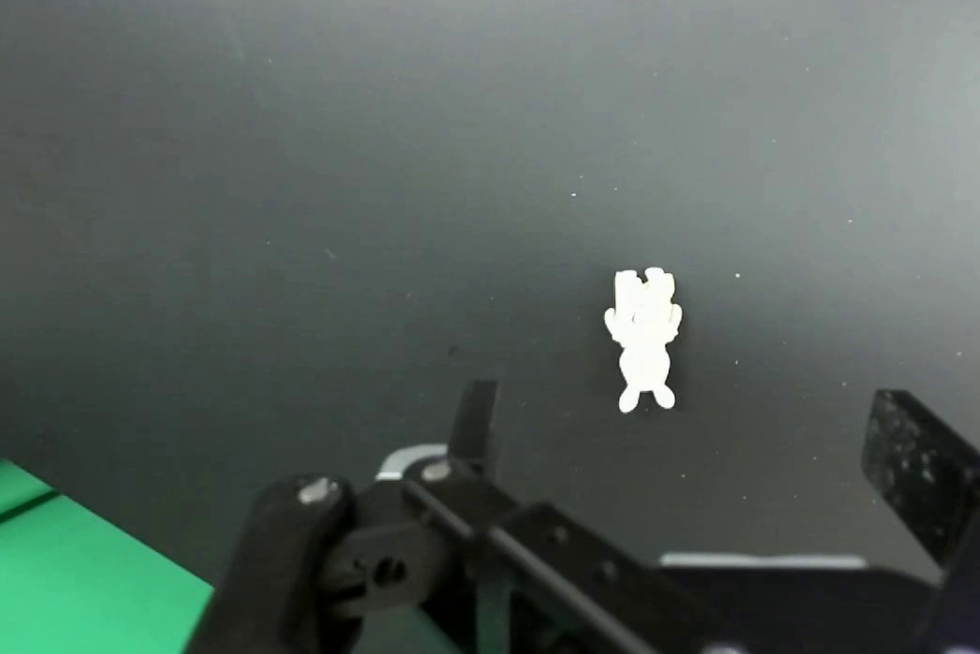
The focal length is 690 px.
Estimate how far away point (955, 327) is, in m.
0.432
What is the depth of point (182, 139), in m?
0.524
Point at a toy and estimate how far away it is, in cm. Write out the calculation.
Location: (643, 318)
Opposite edges: (639, 279), (650, 391)
Apparent size = √((650 − 639)² + (391 − 279)²) = 113 px
Physical size ≈ 7.5 cm
Distance from the camera = focal length × physical size / apparent size = 690 × 7.5 / 113 = 45.8 cm
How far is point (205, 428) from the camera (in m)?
0.594
